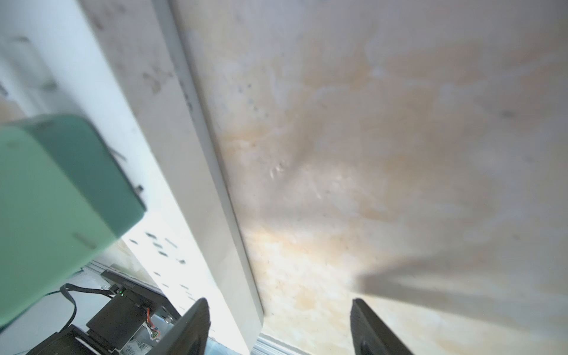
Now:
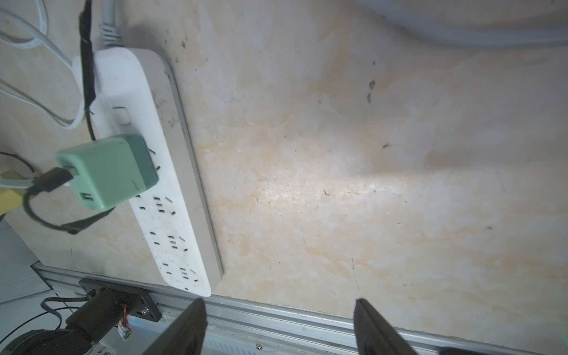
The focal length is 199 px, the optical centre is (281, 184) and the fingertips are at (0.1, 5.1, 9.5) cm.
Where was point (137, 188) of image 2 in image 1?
[91, 245]
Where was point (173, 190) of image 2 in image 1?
[175, 229]
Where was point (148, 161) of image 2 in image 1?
[116, 177]
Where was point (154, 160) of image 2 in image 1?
[128, 173]
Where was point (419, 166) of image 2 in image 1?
out of view
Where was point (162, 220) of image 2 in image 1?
[166, 263]
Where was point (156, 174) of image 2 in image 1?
[140, 199]
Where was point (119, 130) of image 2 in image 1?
[43, 104]
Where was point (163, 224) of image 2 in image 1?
[168, 267]
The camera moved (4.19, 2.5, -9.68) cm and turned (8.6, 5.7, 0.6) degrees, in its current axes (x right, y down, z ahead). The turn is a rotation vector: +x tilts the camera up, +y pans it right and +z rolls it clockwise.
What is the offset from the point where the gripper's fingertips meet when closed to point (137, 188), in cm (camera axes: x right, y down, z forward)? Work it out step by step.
Same point in image 1: (91, 245)
Lens distortion: small
Without the rotation = (91, 245) rotated by (-8.6, -5.7, -0.6) degrees = (35, 292)
Parallax in y = 292 - 188 = 104 px
Pixels from centre = 292 - 184 = 108 px
Depth = (focal length * move down - pixels from centre * move ahead) / parallax = (199 * 2.5 - 108 * (-9.68)) / 104 = (497.5 - (-1045.44)) / 104 = 1542.94 / 104 = 14.8 cm
Right of the camera = (x - centre x) * depth / focal length = (137 - 281) * 14.8 / 199 = -10.7 cm
Down from the camera = (y - centre y) * depth / focal length = (188 - 184) * 14.8 / 199 = 0.3 cm
From the fingertips = (right, down, depth) - fingertips = (-10.7, 0.3, 14.8) - (0.1, 5.1, 9.5) = (-10.8, -4.8, 5.3) cm
Would the fingertips close on that exact spot? no
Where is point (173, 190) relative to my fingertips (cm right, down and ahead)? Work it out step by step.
Same point in image 1: (175, 229)
Lens distortion: small
Without the rotation = (175, 229) rotated by (-8.6, -5.7, -0.6) degrees = (143, 267)
Parallax in y = 267 - 190 = 77 px
Pixels from centre = 267 - 184 = 83 px
Depth = (focal length * move down - pixels from centre * move ahead) / parallax = (199 * 2.5 - 83 * (-9.68)) / 77 = (497.5 - (-803.44)) / 77 = 1300.94 / 77 = 16.9 cm
Right of the camera = (x - centre x) * depth / focal length = (173 - 281) * 16.9 / 199 = -9.2 cm
Down from the camera = (y - centre y) * depth / focal length = (190 - 184) * 16.9 / 199 = 0.5 cm
From the fingertips = (right, down, depth) - fingertips = (-9.2, 0.5, 16.9) - (0.1, 5.1, 9.5) = (-9.3, -4.6, 7.4) cm
Would the fingertips close on that exact spot? no
